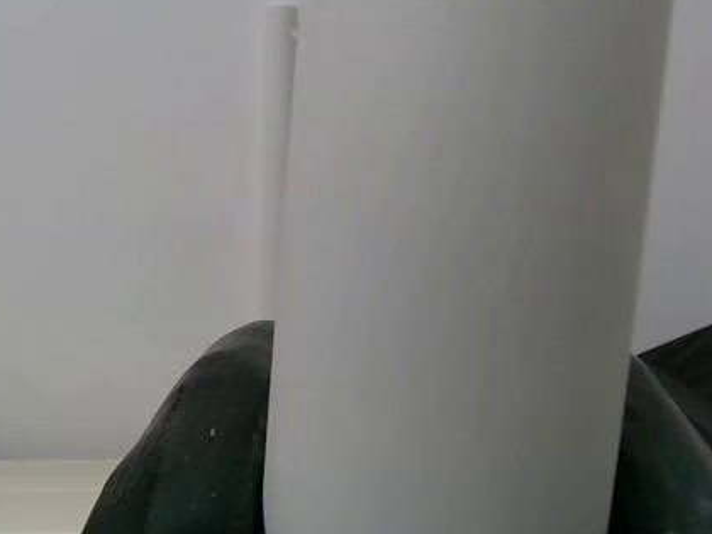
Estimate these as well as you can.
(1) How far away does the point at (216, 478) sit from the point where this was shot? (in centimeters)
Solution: 5.9 cm.
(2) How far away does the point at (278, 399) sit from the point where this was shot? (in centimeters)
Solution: 6.2 cm.
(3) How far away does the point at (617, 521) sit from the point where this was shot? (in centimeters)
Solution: 6.3 cm.
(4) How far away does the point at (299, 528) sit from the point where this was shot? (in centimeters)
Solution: 5.8 cm.
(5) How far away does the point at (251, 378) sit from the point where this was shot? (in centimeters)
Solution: 6.8 cm.
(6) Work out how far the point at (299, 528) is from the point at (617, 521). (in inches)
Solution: 1.1 in.
